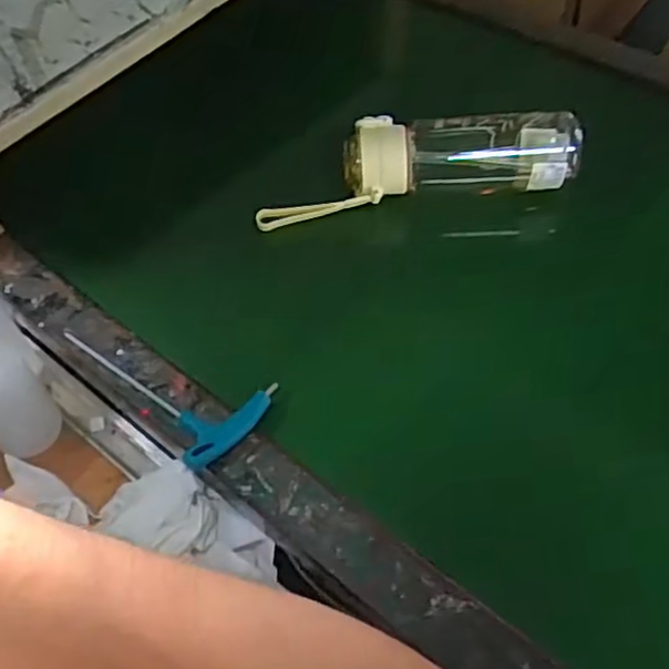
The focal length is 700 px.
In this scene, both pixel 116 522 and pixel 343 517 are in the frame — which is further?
pixel 116 522

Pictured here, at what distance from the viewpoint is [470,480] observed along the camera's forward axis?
0.629m

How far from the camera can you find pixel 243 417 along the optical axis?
0.553m

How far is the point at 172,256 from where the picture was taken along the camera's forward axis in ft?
3.029

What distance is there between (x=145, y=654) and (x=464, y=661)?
0.305 meters

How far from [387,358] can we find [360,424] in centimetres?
7.8

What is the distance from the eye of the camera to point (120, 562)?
0.690 feet

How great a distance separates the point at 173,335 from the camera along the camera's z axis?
92.5 cm

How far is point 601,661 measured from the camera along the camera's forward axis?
1.608 ft

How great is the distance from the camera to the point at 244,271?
2.893 feet

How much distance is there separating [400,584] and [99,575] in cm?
32.0

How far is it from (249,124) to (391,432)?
489mm

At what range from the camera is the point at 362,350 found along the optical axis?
782mm

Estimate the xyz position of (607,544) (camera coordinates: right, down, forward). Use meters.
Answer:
(0.186, 0.143, 0.477)

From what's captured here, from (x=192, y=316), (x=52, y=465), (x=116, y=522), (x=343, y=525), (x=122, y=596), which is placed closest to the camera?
(x=122, y=596)

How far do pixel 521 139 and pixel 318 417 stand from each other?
36.8 cm

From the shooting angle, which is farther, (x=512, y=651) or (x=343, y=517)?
(x=343, y=517)

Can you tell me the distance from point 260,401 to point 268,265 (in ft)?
1.099

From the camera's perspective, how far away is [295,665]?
22.3 centimetres

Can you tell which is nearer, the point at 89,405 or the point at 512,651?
the point at 512,651

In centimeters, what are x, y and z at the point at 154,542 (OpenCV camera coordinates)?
(-14.4, 16.6, 56.2)

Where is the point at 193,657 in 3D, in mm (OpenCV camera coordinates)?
(-42, 96, 209)

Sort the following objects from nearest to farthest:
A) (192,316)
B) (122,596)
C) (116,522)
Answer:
(122,596), (116,522), (192,316)
